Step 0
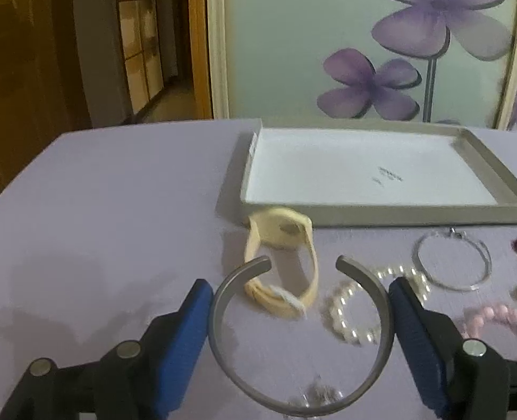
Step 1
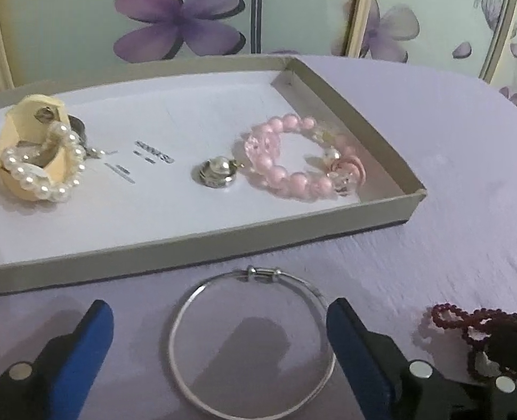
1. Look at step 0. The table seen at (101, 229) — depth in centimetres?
29.2 centimeters
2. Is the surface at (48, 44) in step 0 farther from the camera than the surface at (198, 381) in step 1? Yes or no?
Yes
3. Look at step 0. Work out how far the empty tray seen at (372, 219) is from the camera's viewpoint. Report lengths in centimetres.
26.4 centimeters
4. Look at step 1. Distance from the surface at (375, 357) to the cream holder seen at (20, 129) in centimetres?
24.1 centimeters
